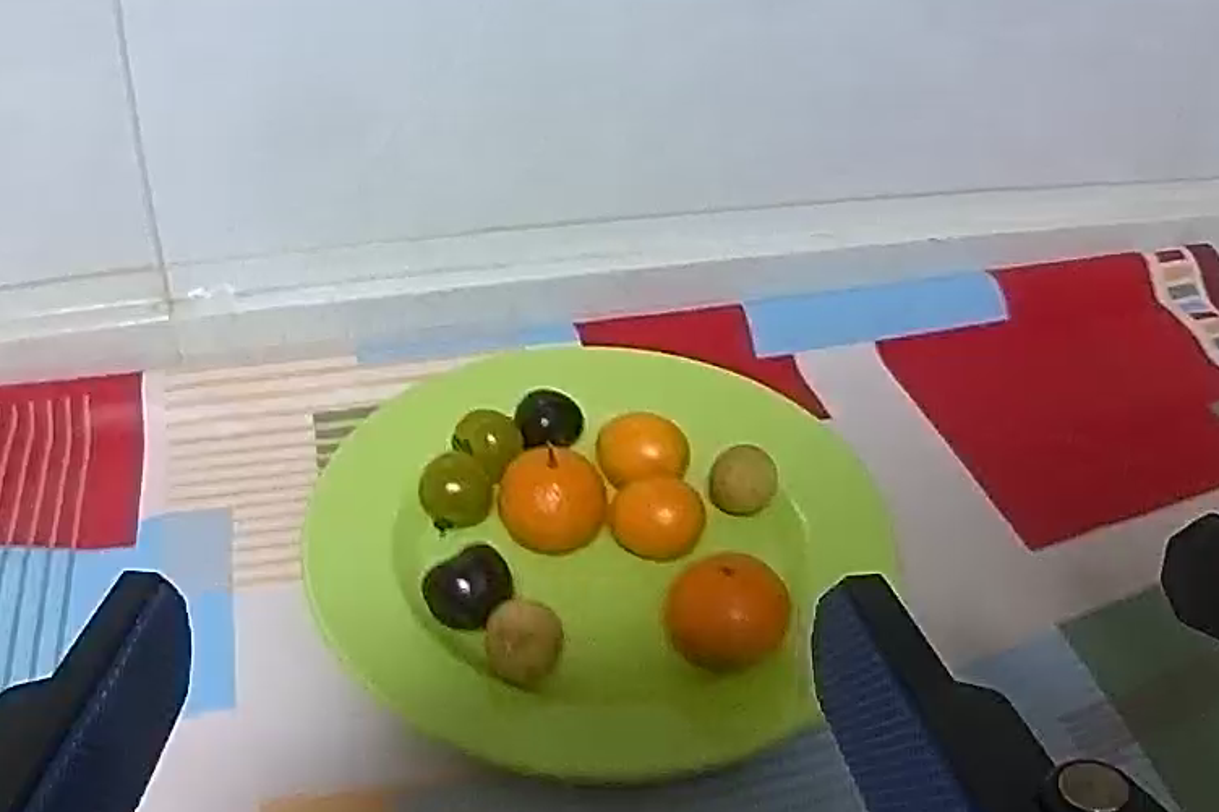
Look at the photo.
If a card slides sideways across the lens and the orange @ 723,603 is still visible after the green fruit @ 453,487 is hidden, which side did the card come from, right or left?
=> Left.
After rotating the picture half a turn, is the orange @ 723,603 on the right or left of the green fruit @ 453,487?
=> Left.
